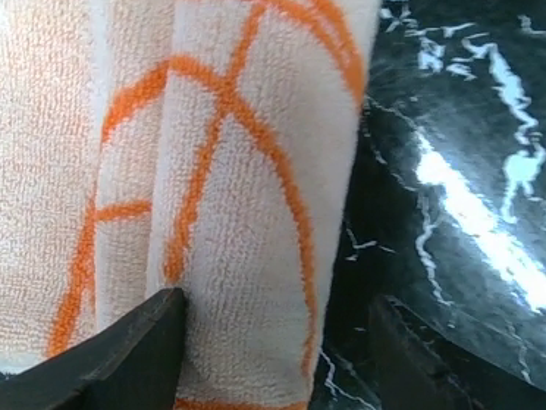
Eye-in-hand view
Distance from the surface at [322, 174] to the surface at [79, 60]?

2.8in

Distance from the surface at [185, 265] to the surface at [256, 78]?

1.8in

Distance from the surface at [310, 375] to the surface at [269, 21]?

3.3in

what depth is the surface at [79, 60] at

6.0in

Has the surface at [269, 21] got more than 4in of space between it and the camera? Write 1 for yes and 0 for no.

1

